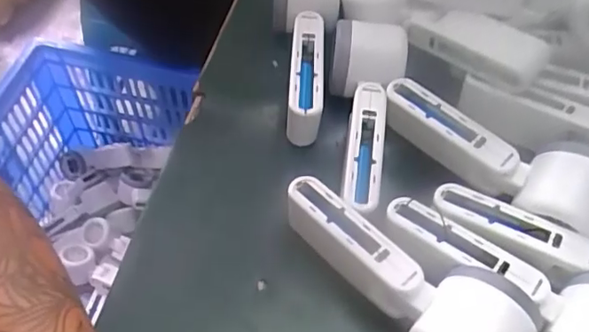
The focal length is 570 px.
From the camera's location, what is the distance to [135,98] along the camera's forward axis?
926 mm

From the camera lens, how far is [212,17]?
76.9 cm

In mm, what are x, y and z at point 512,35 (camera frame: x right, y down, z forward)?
(155, -93, 410)

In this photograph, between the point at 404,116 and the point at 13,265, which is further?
the point at 404,116

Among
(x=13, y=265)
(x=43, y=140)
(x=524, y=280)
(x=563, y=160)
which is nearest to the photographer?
(x=13, y=265)

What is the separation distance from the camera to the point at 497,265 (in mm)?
330

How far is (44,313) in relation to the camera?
0.923 feet

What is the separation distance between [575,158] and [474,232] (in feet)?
0.26

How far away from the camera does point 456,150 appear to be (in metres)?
0.38

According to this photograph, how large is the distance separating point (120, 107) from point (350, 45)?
2.080ft

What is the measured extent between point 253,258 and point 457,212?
134 millimetres

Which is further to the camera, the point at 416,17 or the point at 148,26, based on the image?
the point at 148,26

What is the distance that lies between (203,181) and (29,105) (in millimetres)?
671

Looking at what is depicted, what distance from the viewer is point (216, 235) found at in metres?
0.38

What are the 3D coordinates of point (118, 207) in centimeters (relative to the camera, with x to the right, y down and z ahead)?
(-30.3, 7.1, 97.6)

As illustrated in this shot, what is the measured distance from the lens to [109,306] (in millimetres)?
350

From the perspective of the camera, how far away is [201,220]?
0.38m

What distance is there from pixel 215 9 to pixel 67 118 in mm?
407

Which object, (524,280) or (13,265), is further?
(524,280)

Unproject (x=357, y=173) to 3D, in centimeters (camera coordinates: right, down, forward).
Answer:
(4.1, 0.5, 37.3)

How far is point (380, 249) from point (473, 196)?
2.92 inches

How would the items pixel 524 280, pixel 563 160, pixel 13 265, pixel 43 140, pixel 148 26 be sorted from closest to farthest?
1. pixel 13 265
2. pixel 524 280
3. pixel 563 160
4. pixel 148 26
5. pixel 43 140

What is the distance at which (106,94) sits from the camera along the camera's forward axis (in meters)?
0.94
